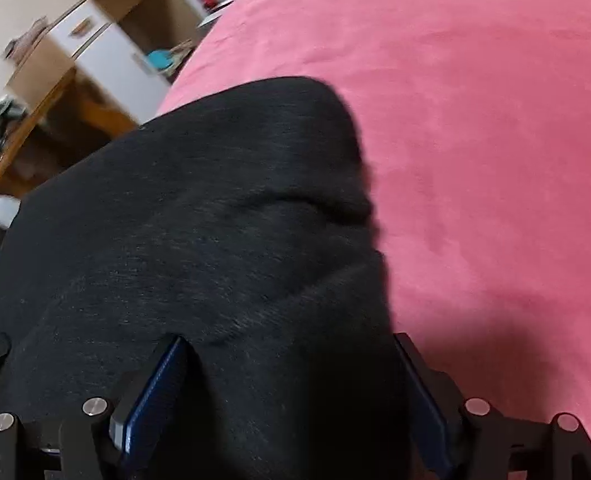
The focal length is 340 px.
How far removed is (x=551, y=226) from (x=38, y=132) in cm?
165.6

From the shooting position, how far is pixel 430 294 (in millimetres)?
114

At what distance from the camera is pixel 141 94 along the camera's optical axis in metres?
1.313

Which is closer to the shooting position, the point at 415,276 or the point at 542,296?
the point at 542,296

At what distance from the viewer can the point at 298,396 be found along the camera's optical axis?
9.4 cm

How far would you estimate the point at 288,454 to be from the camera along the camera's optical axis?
0.283ft

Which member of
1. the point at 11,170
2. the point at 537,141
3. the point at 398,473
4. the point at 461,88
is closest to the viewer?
the point at 398,473

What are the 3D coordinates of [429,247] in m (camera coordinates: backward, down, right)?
(-0.123, 0.003, 0.050)

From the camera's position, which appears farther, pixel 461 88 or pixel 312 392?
pixel 461 88

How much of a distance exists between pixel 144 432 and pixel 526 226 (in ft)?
0.458

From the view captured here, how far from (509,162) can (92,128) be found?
1479mm

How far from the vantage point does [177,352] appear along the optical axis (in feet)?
0.350

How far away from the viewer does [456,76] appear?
158mm

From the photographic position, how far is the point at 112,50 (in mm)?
1143

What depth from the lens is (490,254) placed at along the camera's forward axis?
0.109 m

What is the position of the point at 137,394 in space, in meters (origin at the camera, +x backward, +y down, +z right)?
(-0.078, 0.041, -0.042)

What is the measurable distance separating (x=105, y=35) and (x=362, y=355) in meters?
1.576

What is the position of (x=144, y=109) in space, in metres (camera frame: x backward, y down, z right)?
(-1.336, -0.576, -0.661)

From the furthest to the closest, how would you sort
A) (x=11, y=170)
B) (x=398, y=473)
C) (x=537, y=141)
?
(x=11, y=170), (x=537, y=141), (x=398, y=473)

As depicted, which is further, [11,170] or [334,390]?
[11,170]

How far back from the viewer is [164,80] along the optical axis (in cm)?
142.9

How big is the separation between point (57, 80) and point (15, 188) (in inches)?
18.86

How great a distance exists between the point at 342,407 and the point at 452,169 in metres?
0.103
